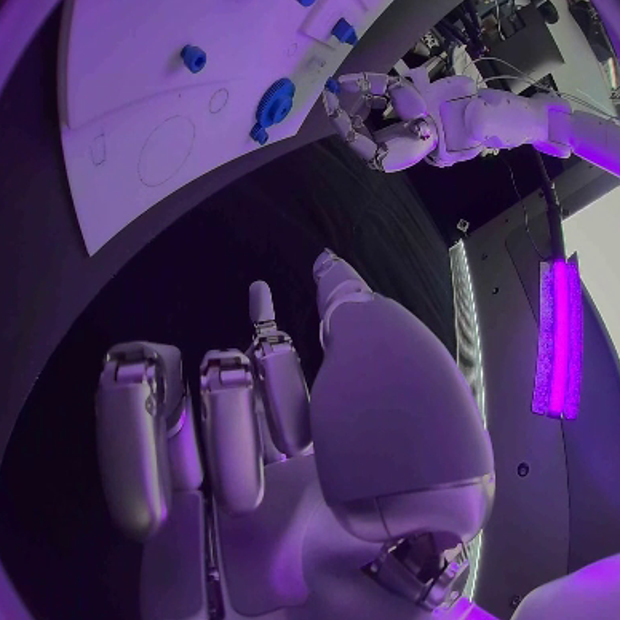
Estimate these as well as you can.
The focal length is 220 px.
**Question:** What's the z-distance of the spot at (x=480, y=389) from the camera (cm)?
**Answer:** 123.3

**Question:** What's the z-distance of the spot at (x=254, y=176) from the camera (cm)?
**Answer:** 42.7

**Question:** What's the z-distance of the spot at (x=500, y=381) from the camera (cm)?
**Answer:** 112.8

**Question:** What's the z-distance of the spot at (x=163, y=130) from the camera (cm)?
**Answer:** 13.3

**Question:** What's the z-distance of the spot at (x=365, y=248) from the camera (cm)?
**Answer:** 107.0

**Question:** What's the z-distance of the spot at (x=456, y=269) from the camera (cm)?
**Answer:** 210.7

